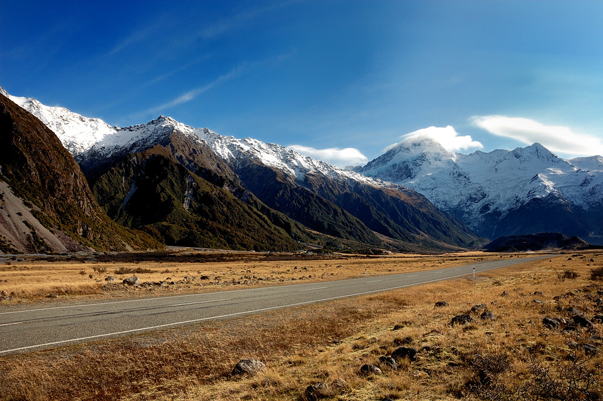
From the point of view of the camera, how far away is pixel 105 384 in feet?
24.3

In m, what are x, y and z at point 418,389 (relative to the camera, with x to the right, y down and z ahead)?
(2.43, 3.94, 6.40)

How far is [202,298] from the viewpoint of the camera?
2039cm

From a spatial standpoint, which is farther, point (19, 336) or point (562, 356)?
point (19, 336)

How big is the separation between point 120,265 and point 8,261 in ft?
72.4

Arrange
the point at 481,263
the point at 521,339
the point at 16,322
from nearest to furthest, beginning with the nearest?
the point at 521,339 < the point at 16,322 < the point at 481,263

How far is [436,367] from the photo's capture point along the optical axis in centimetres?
754

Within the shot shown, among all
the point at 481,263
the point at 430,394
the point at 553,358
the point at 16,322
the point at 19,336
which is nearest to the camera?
the point at 430,394

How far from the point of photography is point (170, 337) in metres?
11.0

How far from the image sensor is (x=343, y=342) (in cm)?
1068

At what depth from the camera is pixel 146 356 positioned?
9086 mm

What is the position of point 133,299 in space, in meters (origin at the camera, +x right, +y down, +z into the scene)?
(-11.09, 6.51, 20.30)

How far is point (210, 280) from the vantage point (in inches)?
1293

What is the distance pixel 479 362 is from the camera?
23.9 feet

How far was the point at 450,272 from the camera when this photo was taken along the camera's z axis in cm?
4688

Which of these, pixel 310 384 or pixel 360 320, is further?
pixel 360 320

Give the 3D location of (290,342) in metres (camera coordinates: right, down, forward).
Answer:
(-0.38, 4.90, 10.60)

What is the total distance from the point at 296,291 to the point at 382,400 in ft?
60.3

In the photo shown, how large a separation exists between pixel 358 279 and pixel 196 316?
25050 mm

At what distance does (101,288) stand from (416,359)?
2465cm

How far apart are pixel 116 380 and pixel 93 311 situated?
10.3 meters

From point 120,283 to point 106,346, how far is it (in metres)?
19.5

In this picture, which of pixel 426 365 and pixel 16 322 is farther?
pixel 16 322
